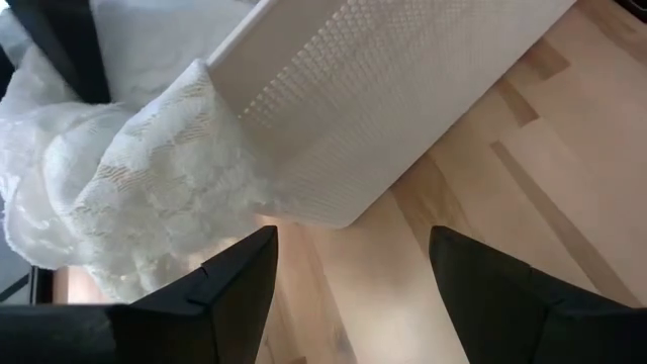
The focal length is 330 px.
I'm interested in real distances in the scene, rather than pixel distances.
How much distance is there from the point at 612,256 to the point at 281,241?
26.3cm

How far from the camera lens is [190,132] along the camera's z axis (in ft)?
0.362

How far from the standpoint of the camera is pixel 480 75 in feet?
0.852

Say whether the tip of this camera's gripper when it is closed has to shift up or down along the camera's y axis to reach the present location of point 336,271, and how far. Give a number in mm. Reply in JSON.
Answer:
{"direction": "down", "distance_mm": 59}

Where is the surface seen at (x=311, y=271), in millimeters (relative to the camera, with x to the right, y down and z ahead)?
(-13, 81, 307)

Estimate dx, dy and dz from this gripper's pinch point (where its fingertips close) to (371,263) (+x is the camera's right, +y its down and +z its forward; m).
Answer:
(0.029, 0.049, 0.175)

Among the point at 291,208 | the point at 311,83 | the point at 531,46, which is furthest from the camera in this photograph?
the point at 531,46

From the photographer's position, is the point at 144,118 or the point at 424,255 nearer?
the point at 144,118

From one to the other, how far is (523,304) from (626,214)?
0.756 ft

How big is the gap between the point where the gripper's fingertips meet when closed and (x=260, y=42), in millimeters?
77

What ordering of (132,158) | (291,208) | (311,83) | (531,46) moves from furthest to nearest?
(531,46)
(291,208)
(311,83)
(132,158)

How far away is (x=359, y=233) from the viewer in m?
0.298

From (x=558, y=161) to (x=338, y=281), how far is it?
0.662ft

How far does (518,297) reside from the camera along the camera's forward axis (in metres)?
0.063

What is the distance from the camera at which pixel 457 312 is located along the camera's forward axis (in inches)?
3.46

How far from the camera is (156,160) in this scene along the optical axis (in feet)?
0.364

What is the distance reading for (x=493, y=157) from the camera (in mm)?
268

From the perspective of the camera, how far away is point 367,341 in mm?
266

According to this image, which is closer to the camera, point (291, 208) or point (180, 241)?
point (180, 241)

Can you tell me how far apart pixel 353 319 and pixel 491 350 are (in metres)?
0.218

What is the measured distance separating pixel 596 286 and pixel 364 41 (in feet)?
0.724

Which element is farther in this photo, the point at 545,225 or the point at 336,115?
the point at 545,225

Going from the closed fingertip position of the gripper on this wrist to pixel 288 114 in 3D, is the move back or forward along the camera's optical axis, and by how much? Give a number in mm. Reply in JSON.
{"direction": "forward", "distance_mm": 40}

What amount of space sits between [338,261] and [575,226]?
0.605 feet

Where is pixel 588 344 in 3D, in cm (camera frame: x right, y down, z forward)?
(3.9, 2.4, 4.8)

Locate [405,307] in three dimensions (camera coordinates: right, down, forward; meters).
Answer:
(0.064, 0.099, 0.262)

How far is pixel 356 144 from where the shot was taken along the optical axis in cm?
20.7
